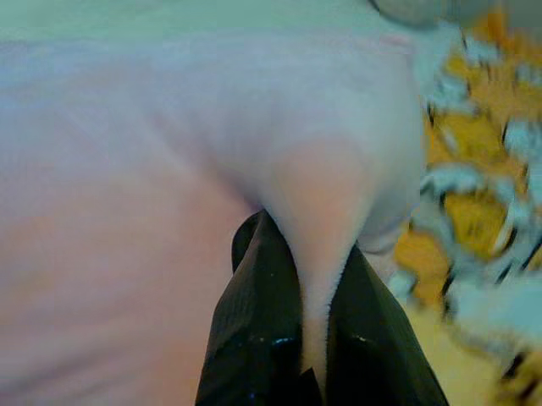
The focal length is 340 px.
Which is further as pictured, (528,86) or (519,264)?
(528,86)

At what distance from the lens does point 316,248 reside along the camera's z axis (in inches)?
2.65

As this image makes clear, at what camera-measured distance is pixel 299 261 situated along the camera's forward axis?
66mm

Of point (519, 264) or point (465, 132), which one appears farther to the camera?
point (465, 132)

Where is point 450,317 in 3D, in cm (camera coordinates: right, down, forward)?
(17.0, 10.8, 32.2)

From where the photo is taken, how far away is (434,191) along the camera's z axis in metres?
0.443

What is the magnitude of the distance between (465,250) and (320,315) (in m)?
0.396

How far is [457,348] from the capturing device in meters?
0.281

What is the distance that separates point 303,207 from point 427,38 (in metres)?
0.953

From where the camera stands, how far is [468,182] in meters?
0.476

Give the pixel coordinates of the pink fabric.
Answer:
[169,169]

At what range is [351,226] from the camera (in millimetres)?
69

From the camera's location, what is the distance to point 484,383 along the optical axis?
0.260m

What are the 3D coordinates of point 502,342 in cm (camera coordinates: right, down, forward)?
(20.1, 12.1, 29.8)

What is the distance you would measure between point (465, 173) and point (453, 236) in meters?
0.138

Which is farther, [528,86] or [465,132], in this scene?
[528,86]

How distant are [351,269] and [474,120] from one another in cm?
65.7

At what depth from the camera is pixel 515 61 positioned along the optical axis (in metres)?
0.834
